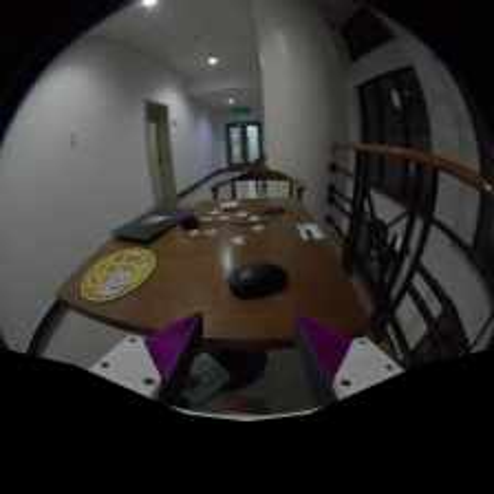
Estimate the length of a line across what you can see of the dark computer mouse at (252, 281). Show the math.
Physical size: about 10.5 cm
Endpoints: (228, 281), (287, 281)
Size in pixels = 287 - 228 = 59 px
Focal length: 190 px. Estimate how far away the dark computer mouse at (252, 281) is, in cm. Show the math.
Depth = focal length * physical size / size in pixels = 190 * 10.5 / 59 = 33.8 cm
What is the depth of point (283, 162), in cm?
161.3
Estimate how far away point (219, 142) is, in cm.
636.5
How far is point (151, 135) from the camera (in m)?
2.844
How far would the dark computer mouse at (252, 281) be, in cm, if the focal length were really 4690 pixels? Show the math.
Depth = focal length * physical size / size in pixels = 4690 * 10.5 / 59 = 834.7 cm
